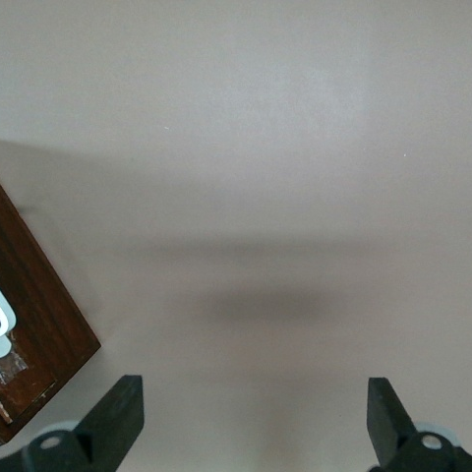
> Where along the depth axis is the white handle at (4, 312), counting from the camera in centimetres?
40.5
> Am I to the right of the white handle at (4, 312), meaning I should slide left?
Yes.
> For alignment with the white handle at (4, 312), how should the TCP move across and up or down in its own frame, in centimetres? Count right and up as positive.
[-28.2, -6.3]
